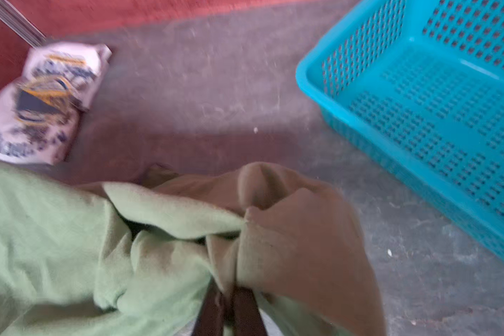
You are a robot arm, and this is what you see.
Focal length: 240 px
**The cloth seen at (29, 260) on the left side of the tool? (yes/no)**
yes

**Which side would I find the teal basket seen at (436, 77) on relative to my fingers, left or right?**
right

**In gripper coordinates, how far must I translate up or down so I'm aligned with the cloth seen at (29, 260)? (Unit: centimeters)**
6.1 cm down

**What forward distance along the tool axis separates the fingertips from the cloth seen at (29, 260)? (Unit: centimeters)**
6.2 cm

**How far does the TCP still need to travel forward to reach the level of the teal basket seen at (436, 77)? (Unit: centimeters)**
29.2 cm

